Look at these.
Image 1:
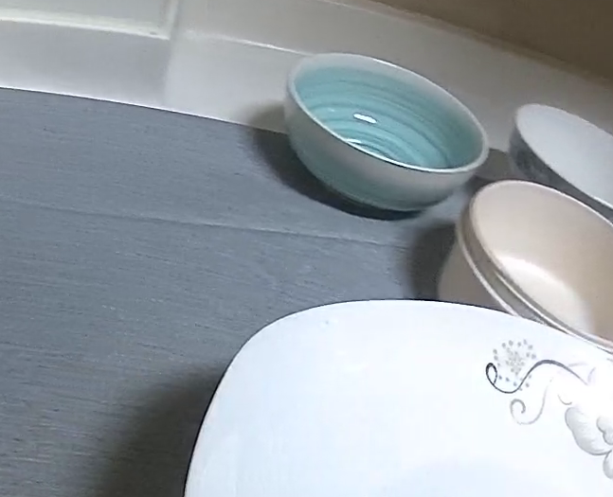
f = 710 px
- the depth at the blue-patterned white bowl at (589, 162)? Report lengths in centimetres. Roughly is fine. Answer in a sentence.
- Seen from the camera, the blue-patterned white bowl at (589, 162) lies at a depth of 48 cm.
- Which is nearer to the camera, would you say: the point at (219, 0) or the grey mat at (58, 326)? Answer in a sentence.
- Of the two, the point at (219, 0) and the grey mat at (58, 326), the one nearest the camera is the grey mat at (58, 326).
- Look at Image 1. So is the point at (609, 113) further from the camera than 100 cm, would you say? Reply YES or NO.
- NO
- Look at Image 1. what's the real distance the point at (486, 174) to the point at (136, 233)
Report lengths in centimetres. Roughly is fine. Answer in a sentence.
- The 3D distance between the point at (486, 174) and the point at (136, 233) comes to 26 cm.
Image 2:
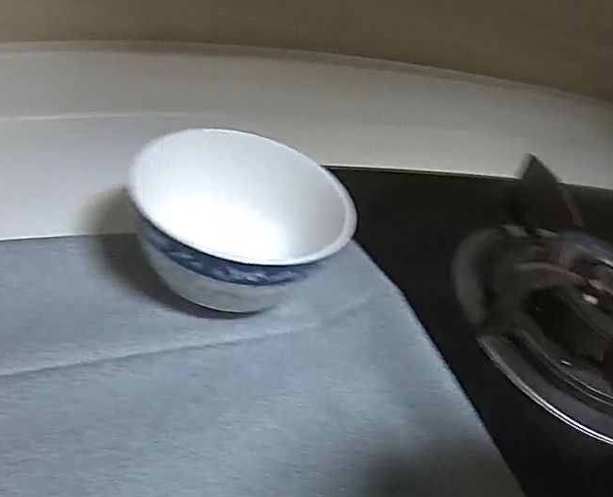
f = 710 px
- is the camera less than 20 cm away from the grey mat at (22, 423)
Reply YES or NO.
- NO
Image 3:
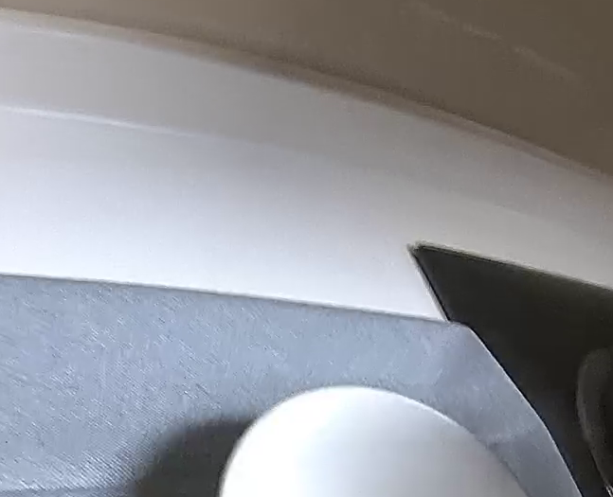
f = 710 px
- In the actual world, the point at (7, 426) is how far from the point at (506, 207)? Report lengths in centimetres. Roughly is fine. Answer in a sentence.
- The vector from the point at (7, 426) to the point at (506, 207) has a length of 44 cm.
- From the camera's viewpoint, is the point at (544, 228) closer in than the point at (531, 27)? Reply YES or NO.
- NO
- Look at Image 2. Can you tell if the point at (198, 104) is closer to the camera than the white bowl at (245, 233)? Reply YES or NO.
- NO
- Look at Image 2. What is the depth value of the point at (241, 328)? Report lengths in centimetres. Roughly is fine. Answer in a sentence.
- Relative to the camera, the point at (241, 328) sits at a depth of 36 cm.
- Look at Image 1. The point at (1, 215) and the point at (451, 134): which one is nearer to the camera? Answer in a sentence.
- Of the two, the point at (1, 215) and the point at (451, 134), the one nearest the camera is the point at (1, 215).
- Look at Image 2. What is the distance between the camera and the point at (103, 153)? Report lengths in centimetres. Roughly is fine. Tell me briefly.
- The camera depth at the point at (103, 153) is 47 cm.
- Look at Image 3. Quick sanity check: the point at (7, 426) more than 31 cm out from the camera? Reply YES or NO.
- NO
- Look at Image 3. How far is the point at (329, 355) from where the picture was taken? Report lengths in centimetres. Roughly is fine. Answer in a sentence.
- Relative to the camera, the point at (329, 355) sits at a depth of 31 cm.
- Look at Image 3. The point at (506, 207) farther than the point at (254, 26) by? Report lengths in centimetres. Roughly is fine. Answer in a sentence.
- From the viewpoint, the point at (506, 207) is farther than the point at (254, 26) by approximately 14 cm.
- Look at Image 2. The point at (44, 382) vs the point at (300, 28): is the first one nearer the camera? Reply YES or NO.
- YES
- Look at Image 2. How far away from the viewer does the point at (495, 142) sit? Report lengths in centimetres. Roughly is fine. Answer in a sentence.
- In camera coordinates, the point at (495, 142) has a depth of 67 cm.
